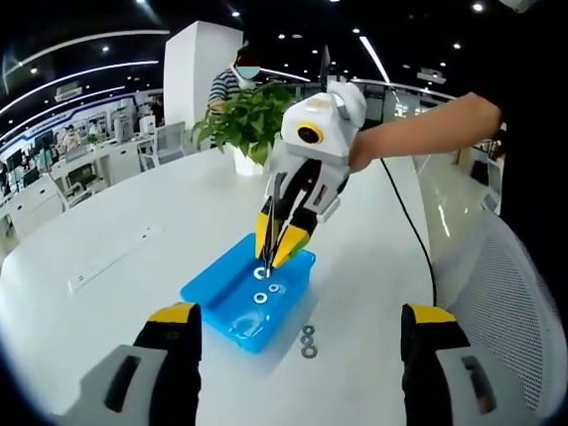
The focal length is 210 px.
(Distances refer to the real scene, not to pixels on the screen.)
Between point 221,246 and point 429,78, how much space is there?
627.8 centimetres

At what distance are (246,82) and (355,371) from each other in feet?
5.676

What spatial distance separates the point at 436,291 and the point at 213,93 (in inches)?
66.03

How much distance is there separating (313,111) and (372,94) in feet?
20.661

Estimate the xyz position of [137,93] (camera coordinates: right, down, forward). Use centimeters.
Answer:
(-392.6, -308.1, 383.8)

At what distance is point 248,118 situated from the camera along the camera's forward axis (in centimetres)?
58.3

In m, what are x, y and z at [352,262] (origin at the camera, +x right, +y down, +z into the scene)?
(0.123, 0.091, 0.360)

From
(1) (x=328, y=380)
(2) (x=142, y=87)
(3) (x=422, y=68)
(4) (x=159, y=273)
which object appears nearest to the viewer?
(1) (x=328, y=380)

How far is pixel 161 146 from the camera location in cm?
218.9

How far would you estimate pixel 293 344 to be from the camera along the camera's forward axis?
0.747ft

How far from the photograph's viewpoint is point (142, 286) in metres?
0.293

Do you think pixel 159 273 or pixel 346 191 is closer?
pixel 159 273

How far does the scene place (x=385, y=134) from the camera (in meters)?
0.250

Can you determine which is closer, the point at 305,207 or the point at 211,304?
the point at 305,207

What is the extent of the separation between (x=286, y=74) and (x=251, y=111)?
5.602 metres

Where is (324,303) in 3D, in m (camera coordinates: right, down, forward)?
(0.057, 0.133, 0.285)

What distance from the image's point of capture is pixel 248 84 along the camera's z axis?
4.568ft

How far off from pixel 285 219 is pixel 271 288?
130 mm

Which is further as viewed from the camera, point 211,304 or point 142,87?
point 142,87

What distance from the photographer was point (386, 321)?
0.801 feet

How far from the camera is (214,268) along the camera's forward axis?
28.7 cm

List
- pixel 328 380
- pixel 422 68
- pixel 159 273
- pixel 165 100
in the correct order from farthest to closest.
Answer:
1. pixel 422 68
2. pixel 165 100
3. pixel 159 273
4. pixel 328 380

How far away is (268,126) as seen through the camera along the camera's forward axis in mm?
639
